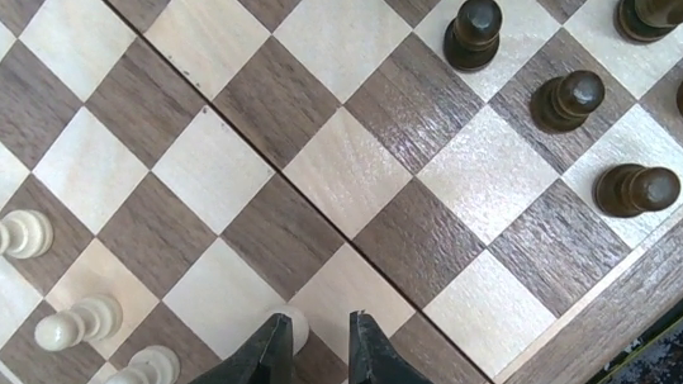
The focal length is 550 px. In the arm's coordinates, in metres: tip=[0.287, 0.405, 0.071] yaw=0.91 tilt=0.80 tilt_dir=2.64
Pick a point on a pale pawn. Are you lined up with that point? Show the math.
Pale pawn: at (14, 236)
Where the gripper would land if lowered vertically: (332, 311)
Gap right in the image ~ -0.099 m
Gap up in the image ~ 0.024 m
Image right, in the arm's axes = (cos(yaw), sin(yaw)) = (cos(0.91), sin(0.91)) = (0.614, 0.790)
Image up, in the arm's axes = (-sin(yaw), cos(yaw)) = (-0.790, 0.614)
Move = gap right * image right + gap up * image up = -0.099 * (0.614, 0.790) + 0.024 * (-0.790, 0.614) = (-0.080, -0.063) m
Goal = tip + move = (0.287, 0.405) + (-0.080, -0.063) = (0.207, 0.342) m
Length of the move = sqrt((-0.080)**2 + (-0.063)**2) = 0.102 m
Lined up (within 0.02 m)? 0.102 >= 0.02, so no
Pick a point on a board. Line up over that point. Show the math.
Board: at (200, 100)
Where the gripper would land if lowered vertically: (332, 311)
Gap right in the image ~ -0.041 m
Gap up in the image ~ 0.066 m
Image right, in the arm's axes = (cos(yaw), sin(yaw)) = (cos(0.91), sin(0.91)) = (0.614, 0.790)
Image up, in the arm's axes = (-sin(yaw), cos(yaw)) = (-0.790, 0.614)
Move = gap right * image right + gap up * image up = -0.041 * (0.614, 0.790) + 0.066 * (-0.790, 0.614) = (-0.077, 0.008) m
Goal = tip + move = (0.287, 0.405) + (-0.077, 0.008) = (0.210, 0.413) m
Length of the move = sqrt((-0.077)**2 + 0.008**2) = 0.077 m
Already lined up (within 0.02 m)? 0.077 >= 0.02, so no
